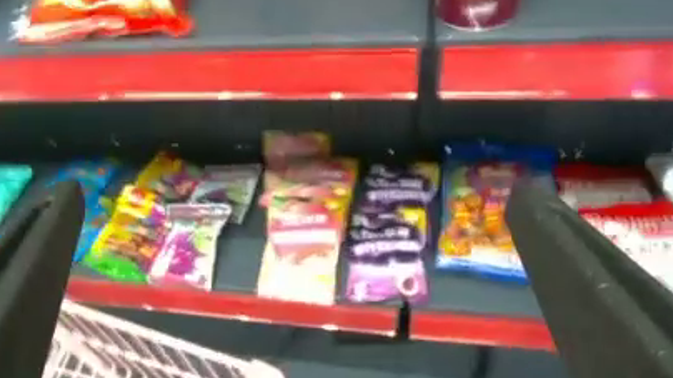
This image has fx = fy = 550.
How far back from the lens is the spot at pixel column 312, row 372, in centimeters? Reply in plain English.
I'd say 107.7 cm.
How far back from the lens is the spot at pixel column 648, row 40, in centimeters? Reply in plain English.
I'd say 42.9 cm.
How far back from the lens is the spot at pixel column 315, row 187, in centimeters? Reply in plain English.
I'd say 85.4 cm.
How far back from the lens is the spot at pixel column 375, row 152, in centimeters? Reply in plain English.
I'd say 94.2 cm.
